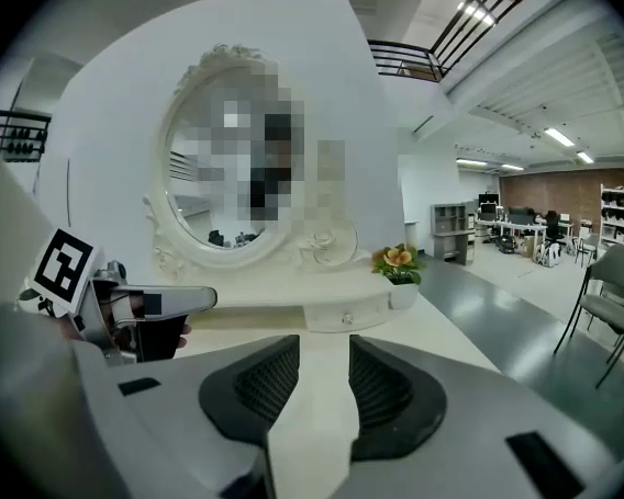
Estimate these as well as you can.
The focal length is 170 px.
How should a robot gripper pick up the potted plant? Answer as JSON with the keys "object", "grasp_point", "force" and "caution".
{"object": "potted plant", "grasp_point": "sides of the pot", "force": "gentle but firm", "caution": "keep it upright and avoid crushing the flowers or leaves"}
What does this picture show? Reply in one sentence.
A wide-angle view from a gripper facing a cream vanity table with an ornate oval mirror and a small potted flower, with an open office area in the background to the right.
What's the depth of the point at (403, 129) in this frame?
2.548 m
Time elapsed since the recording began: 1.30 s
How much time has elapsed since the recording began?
1.30 s have elapsed since the recording began.
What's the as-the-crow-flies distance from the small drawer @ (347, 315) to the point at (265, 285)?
0.210 m
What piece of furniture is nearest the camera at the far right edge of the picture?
A chair
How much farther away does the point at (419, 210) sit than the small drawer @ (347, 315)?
2.455 m
